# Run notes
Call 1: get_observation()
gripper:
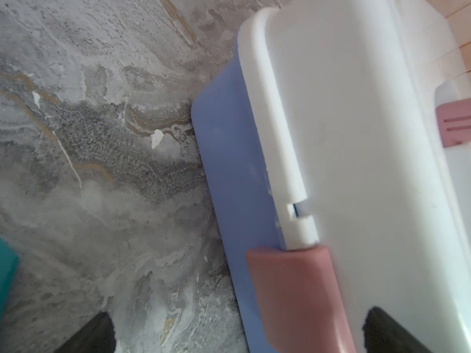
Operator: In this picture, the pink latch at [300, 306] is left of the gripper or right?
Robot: Right
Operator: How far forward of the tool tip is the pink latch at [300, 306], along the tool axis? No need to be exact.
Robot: 2cm
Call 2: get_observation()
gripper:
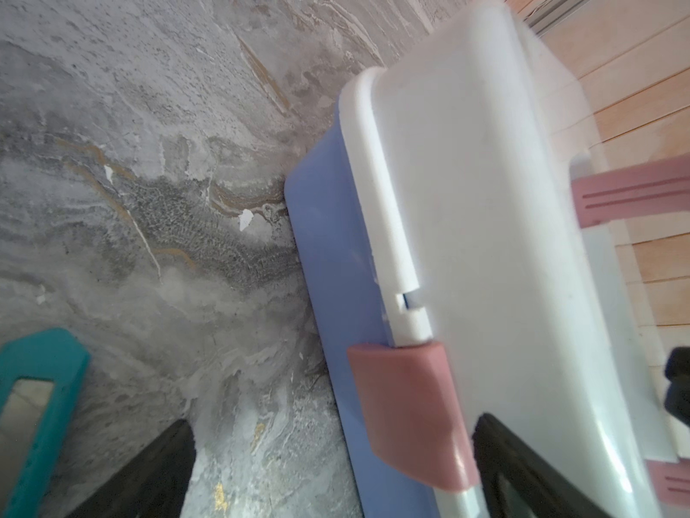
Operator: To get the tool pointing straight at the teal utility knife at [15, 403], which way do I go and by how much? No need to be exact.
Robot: Left by 10cm, then up by 1cm
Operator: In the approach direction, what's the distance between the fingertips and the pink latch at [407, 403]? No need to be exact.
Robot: 2cm
